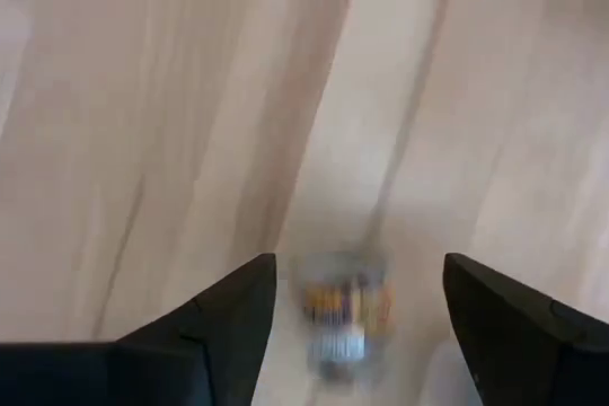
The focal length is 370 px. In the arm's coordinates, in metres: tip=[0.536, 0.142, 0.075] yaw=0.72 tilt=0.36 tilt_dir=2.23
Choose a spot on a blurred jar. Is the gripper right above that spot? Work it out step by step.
Blurred jar: at (344, 310)
Where the gripper would land: (341, 241)
Offset right in the image ≈ 0.002 m
Offset up in the image ≈ -0.035 m
Image right, in the arm's axes = (cos(yaw), sin(yaw)) = (cos(0.72), sin(0.72)) = (0.752, 0.659)
Image up, in the arm's axes = (-sin(yaw), cos(yaw)) = (-0.659, 0.752)
Move = offset right * image right + offset up * image up = 0.002 * (0.752, 0.659) + (-0.035) * (-0.659, 0.752) = (0.025, -0.025) m
New position = tip + move = (0.536, 0.142) + (0.025, -0.025) = (0.561, 0.117) m
Length of the move = sqrt(0.025^2 + (-0.025)^2) = 0.035 m
Lined up (within 0.02 m)? 0.035 >= 0.02, so no
